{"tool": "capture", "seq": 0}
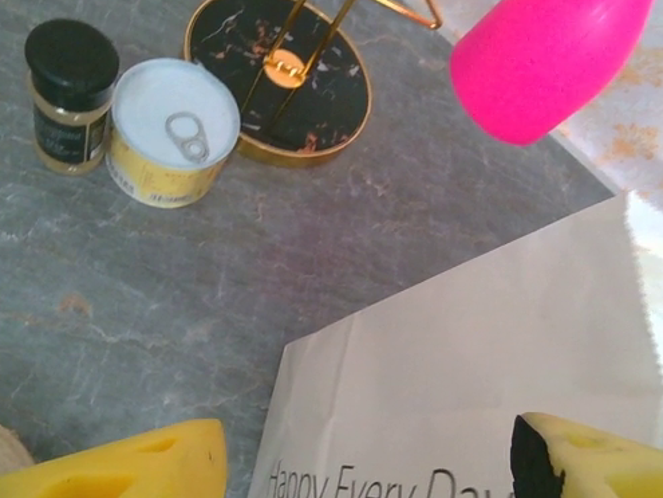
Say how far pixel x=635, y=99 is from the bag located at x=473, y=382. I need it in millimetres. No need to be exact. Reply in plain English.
Somewhere around 508 millimeters.
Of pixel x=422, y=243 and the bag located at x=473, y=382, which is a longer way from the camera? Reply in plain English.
I think pixel x=422, y=243.
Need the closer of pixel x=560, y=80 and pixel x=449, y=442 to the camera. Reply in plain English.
It's pixel x=449, y=442.
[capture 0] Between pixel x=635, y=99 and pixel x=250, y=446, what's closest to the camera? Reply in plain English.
Going with pixel x=250, y=446.
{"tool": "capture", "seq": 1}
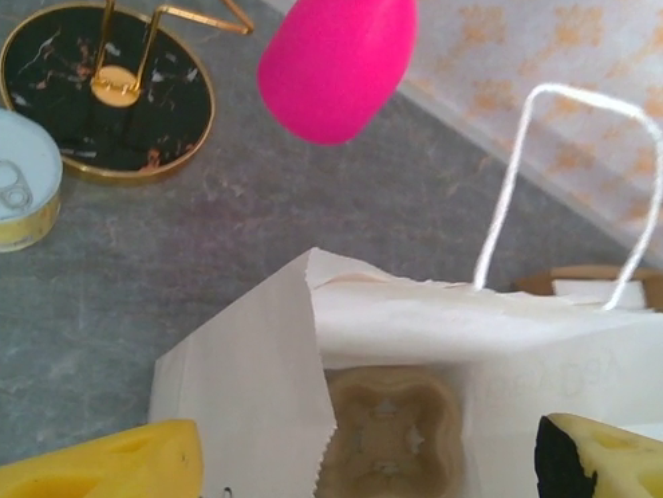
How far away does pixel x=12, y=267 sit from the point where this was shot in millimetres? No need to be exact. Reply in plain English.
Its depth is about 370 millimeters.
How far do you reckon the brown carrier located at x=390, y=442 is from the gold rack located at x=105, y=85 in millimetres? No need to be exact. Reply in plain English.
Best guess: 358 millimeters.
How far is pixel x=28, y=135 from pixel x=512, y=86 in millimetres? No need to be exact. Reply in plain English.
Best guess: 493 millimeters.
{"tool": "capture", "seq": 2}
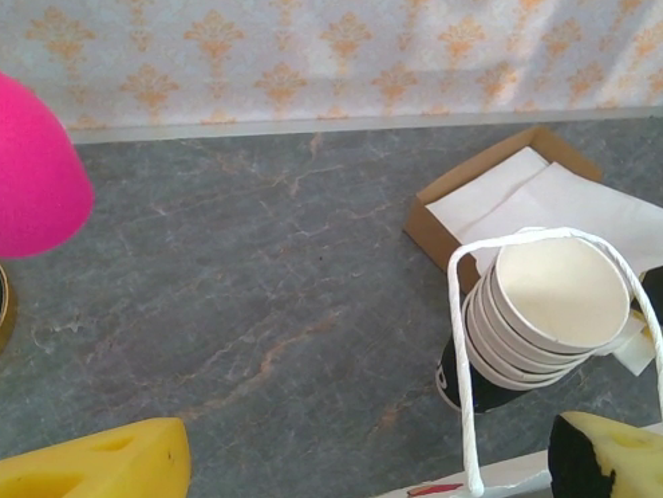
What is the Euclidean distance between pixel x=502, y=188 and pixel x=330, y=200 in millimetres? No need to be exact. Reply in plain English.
Somewhere around 195 millimeters.
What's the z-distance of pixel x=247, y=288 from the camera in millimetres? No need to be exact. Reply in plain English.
Maybe 495 millimeters.
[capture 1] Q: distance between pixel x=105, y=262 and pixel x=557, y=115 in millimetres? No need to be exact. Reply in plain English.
About 518 millimeters.
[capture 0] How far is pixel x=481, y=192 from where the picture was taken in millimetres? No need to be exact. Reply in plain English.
About 501 millimeters.
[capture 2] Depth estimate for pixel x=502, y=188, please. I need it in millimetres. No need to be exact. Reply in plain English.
583 millimeters from the camera.
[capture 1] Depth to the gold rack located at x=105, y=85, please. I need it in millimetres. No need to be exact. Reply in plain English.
Roughly 419 millimeters.
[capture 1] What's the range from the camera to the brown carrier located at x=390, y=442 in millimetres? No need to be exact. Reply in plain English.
Depth: 412 millimeters.
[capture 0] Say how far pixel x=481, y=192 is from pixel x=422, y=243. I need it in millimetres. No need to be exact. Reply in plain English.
Around 97 millimeters.
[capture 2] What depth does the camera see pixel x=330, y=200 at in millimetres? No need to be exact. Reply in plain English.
About 570 millimeters from the camera.
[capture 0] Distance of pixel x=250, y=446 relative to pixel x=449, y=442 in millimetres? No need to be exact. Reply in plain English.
Approximately 197 millimeters.
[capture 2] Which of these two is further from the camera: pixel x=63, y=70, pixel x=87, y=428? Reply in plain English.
I'd go with pixel x=63, y=70.
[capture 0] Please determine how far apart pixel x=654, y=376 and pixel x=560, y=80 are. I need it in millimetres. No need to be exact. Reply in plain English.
Estimated: 204 millimeters.
